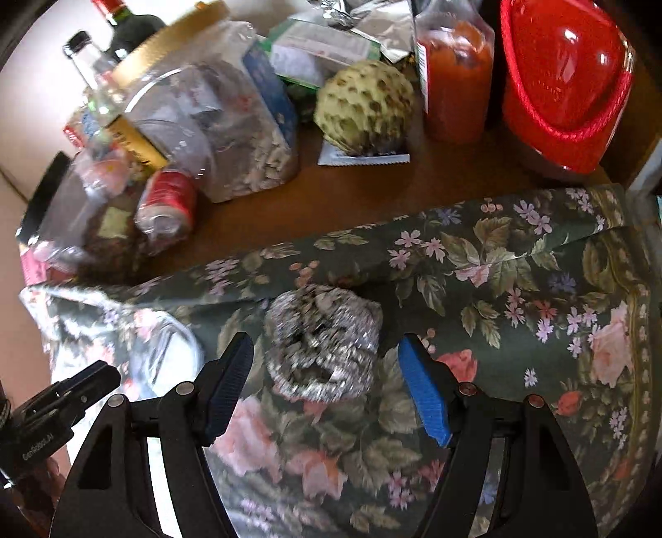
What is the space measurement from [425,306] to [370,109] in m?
0.126

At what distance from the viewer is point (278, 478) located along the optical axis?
0.116 metres

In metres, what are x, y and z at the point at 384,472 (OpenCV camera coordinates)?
(0.033, 0.107, 0.103)

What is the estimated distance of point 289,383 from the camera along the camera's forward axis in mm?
105

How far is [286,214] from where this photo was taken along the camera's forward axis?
0.186m

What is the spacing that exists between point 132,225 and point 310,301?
0.208 meters

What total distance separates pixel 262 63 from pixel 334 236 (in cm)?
13.8

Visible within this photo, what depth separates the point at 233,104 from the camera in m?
0.133

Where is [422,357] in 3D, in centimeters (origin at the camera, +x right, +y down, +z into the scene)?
(3.8, 3.3, 9.0)

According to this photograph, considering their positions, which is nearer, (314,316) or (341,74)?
(314,316)

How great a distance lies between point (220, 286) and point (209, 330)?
1.91 inches

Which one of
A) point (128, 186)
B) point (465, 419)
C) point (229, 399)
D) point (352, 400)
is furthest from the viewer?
point (128, 186)

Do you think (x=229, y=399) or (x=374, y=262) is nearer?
(x=229, y=399)

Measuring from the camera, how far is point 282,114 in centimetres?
17.0

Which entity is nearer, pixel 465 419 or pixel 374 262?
pixel 465 419

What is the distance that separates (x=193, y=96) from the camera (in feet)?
0.377

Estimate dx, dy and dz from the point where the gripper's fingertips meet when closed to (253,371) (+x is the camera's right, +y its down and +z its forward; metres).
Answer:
(-0.044, 0.023, 0.016)

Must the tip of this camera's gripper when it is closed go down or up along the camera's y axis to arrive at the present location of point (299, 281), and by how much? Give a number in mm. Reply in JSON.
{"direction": "up", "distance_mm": 33}

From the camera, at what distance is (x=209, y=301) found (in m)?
0.132

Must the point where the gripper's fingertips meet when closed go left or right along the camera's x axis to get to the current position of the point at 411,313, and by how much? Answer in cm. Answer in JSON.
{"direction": "right", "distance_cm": 4.6}

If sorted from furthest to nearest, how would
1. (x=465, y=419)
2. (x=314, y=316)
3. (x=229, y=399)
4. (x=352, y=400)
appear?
(x=352, y=400)
(x=314, y=316)
(x=229, y=399)
(x=465, y=419)

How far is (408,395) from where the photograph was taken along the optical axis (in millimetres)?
116

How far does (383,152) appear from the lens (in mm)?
170

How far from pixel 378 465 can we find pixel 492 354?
0.085 meters

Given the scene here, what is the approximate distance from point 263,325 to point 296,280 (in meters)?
0.045

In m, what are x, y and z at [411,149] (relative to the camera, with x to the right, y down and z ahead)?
(0.069, -0.098, 0.176)

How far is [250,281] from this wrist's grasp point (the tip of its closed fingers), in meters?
0.052
